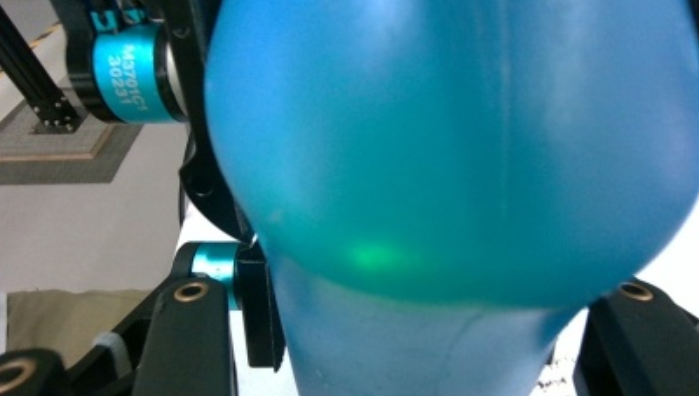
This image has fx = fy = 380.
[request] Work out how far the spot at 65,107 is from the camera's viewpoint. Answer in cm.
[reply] 133.4
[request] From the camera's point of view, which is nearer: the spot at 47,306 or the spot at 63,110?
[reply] spot at 47,306
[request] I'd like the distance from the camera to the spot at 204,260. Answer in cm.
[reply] 8.9
